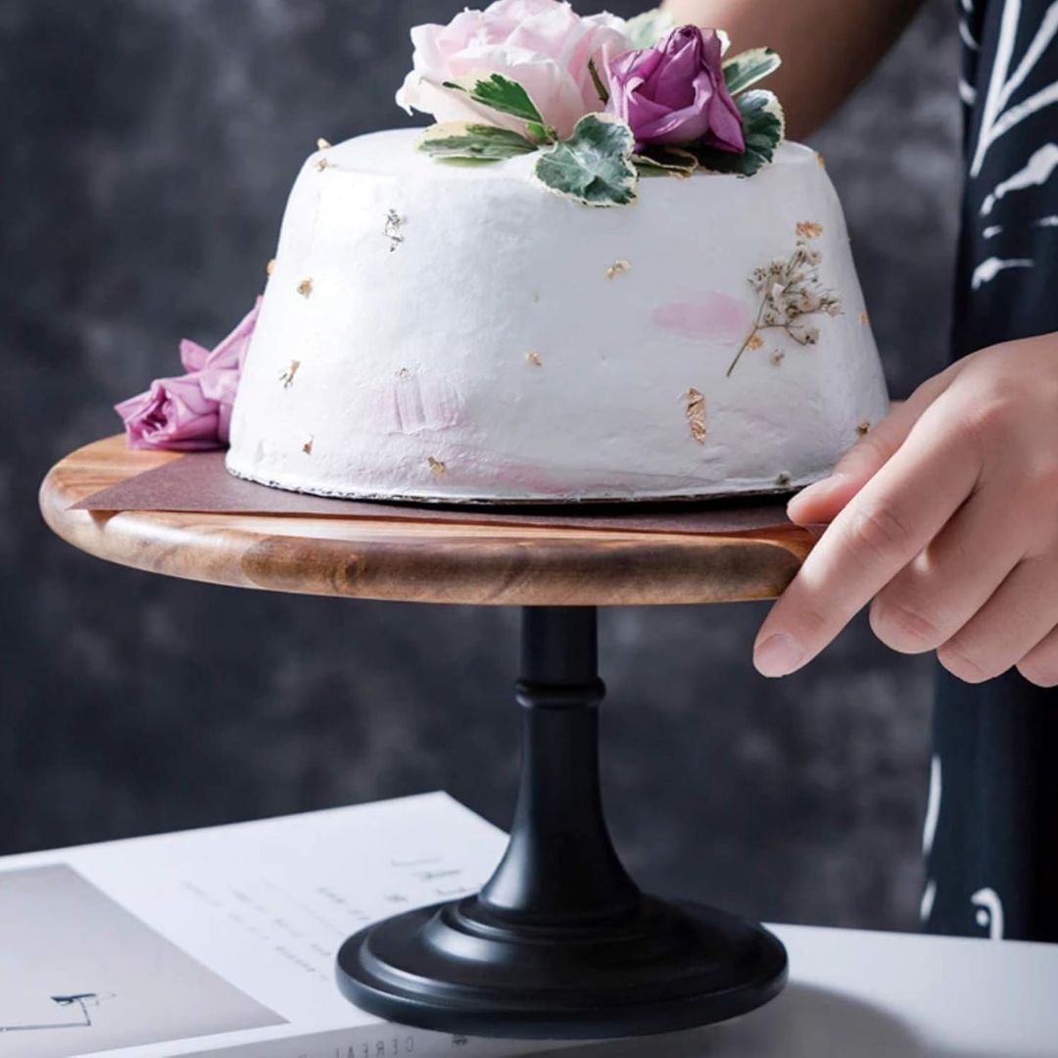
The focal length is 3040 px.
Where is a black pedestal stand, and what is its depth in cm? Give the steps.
Position in the image: (559, 902)
Edge pixels: (559, 607), (559, 1035)
Apparent span = 1035 − 607 = 428 px
Actual span ≈ 12.6 cm
Distance from the camera = focal length × actual span / apparent span = 3040 × 12.6 / 428 = 89.5 cm
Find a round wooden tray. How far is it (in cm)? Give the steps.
Position in the image: (415, 548)
Edge pixels: (45, 516), (786, 580)
Apparent span = √((786 − 45)² + (580 − 516)²) = 744 px
Actual span ≈ 18.4 cm
Distance from the camera = focal length × actual span / apparent span = 3040 × 18.4 / 744 = 75.2 cm
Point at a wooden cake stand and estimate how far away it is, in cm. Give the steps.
Position in the image: (558, 830)
Edge pixels: (120, 444), (706, 1020)
Apparent span = √((706 − 120)² + (1020 − 444)²) = 822 px
Actual span ≈ 23.4 cm
Distance from the camera = focal length × actual span / apparent span = 3040 × 23.4 / 822 = 86.5 cm
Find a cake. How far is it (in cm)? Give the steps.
Position in the image: (551, 338)
Edge pixels: (254, 338), (868, 338)
Apparent span = 868 − 254 = 614 px
Actual span ≈ 16.9 cm
Distance from the camera = focal length × actual span / apparent span = 3040 × 16.9 / 614 = 83.7 cm
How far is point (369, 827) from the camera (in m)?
1.07
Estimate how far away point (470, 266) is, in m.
0.83
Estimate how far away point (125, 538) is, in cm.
78.6
